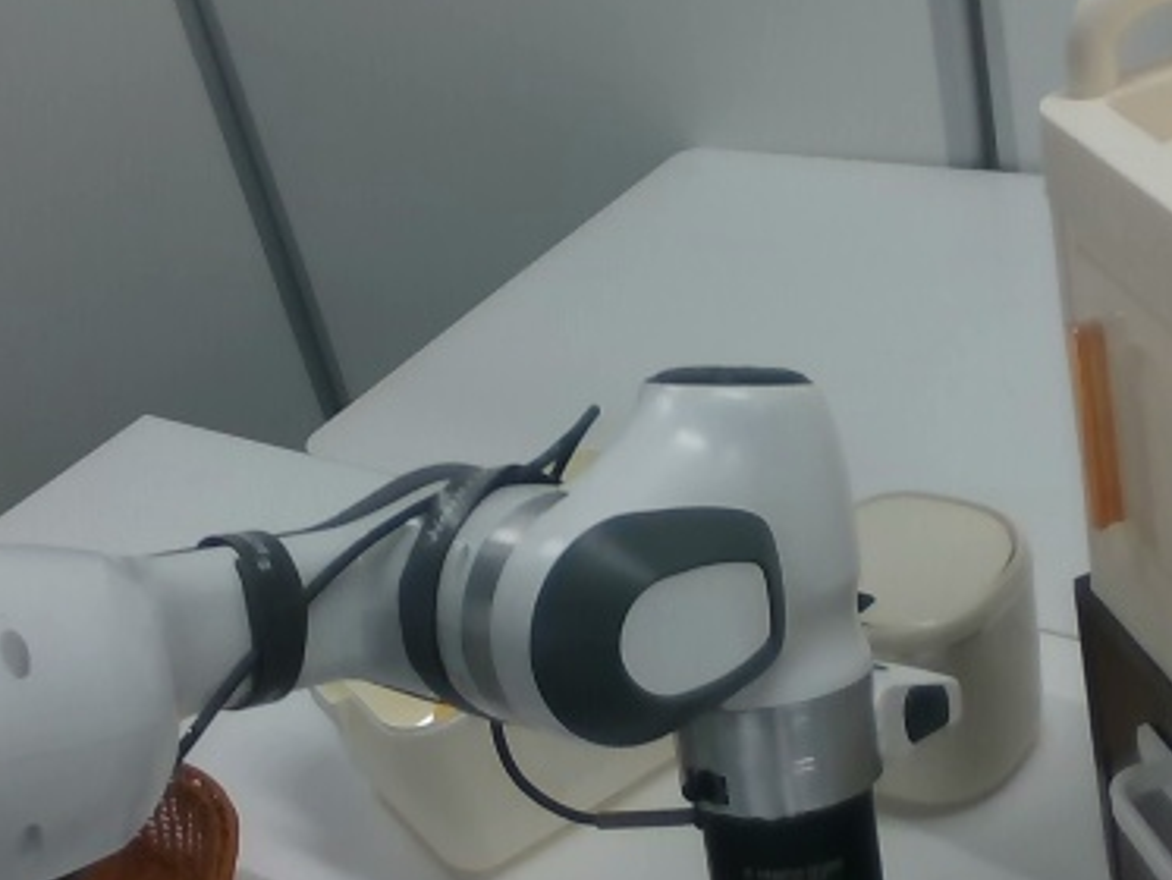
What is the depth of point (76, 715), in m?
0.552
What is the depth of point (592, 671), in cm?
68.5
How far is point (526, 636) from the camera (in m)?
0.688
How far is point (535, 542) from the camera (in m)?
0.701
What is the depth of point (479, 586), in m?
0.712
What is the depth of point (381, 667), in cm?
77.0
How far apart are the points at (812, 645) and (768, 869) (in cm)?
9.8
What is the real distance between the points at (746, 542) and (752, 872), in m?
0.155
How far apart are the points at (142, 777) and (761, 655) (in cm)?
25.1
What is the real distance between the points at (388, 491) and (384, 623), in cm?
6.2
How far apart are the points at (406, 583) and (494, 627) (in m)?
0.061
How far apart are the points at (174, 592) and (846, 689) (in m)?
0.269
